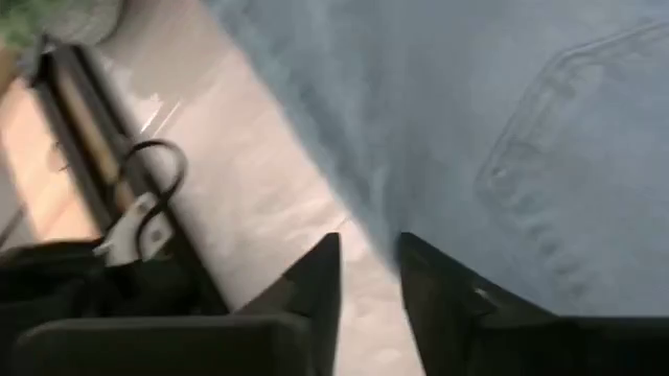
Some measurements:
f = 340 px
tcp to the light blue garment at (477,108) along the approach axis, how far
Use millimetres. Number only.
109

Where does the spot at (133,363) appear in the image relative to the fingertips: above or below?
below

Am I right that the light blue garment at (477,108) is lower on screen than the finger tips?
no

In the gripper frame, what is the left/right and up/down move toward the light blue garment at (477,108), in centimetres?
right 7.2; up 3.4

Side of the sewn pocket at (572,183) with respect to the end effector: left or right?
right

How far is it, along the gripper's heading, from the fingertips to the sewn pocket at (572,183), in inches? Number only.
2.8

